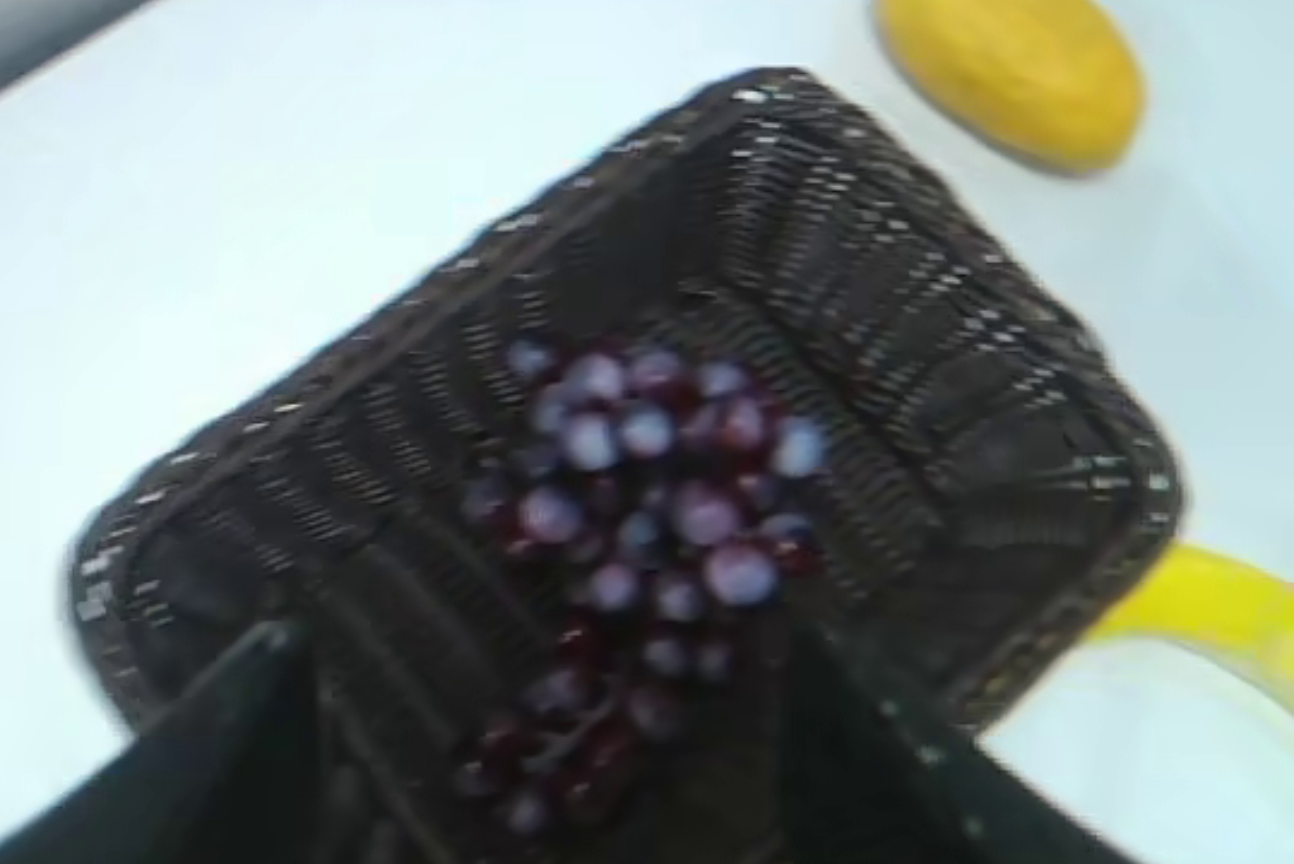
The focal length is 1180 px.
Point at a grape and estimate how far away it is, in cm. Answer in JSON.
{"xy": [742, 573], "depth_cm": 39.7}
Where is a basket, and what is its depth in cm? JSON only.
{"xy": [756, 229], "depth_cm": 43.4}
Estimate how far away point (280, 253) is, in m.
0.475
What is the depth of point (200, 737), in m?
0.092
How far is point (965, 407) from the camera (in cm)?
40.8
